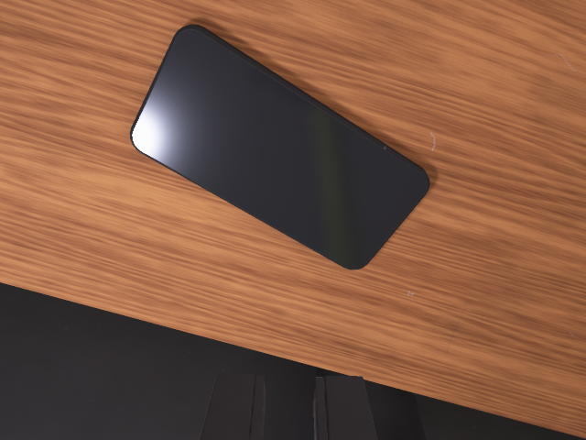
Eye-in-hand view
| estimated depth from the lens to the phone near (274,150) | 24 centimeters |
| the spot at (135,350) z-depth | 46 centimeters |
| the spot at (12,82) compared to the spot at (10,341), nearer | the spot at (12,82) |
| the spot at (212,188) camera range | 26 centimeters |
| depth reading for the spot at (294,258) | 28 centimeters |
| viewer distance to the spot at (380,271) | 28 centimeters |
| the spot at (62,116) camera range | 25 centimeters |
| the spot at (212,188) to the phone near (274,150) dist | 4 centimeters |
